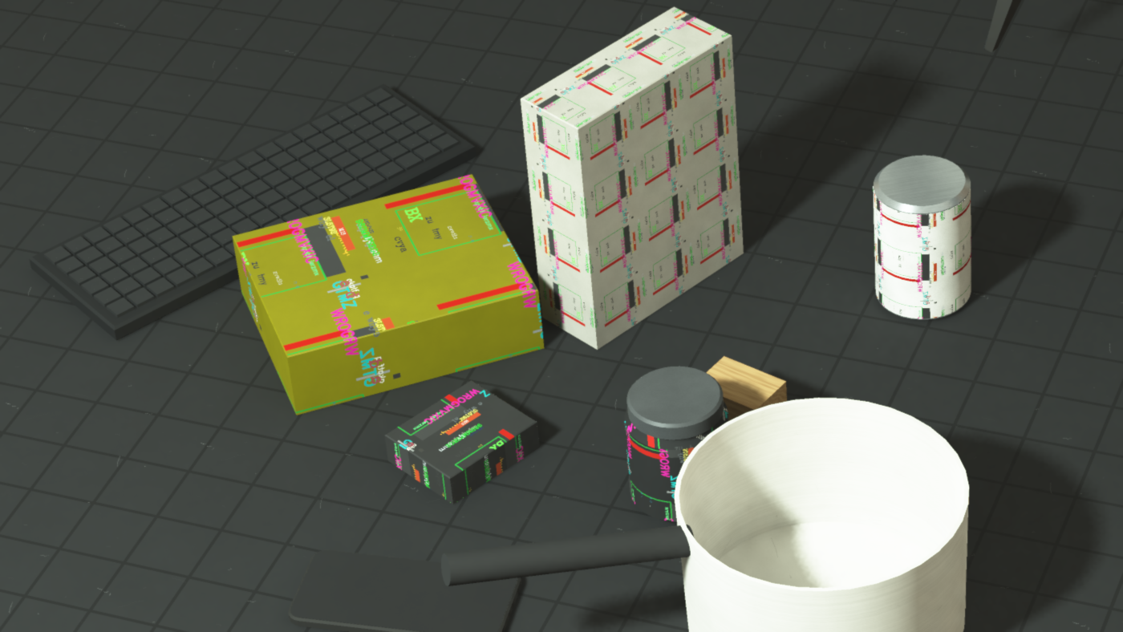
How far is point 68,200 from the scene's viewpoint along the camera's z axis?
287.8 cm

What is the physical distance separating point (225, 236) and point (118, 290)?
0.103 m

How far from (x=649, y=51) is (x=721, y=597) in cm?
49.4

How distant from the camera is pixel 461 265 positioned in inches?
105.03

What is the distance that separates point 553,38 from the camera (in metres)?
3.017

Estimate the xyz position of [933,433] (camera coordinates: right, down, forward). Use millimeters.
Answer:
(257, 81, 2380)

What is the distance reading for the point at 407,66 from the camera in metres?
2.998

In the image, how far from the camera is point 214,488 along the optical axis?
8.430ft

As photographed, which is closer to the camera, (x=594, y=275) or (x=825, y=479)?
(x=825, y=479)

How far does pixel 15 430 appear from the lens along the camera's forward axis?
264.2cm

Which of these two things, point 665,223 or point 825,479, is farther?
point 665,223

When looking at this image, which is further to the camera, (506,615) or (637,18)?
(637,18)

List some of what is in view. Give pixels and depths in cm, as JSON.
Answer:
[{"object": "jar", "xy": [667, 431], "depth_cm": 244.4}]

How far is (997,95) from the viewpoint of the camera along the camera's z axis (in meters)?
2.896

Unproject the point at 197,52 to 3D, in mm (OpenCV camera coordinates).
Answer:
(-322, -233, 3042)

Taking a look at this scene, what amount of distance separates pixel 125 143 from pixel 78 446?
0.401 m

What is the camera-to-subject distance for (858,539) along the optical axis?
246.5 centimetres

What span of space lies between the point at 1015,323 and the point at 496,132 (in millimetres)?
506
